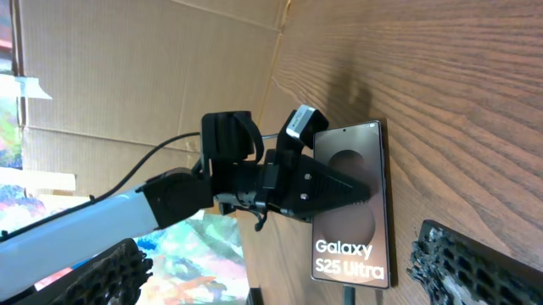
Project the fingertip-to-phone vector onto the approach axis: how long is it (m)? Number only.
0.131
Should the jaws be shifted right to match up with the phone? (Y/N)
Y.
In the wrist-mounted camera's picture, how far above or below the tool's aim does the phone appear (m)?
0.140 down
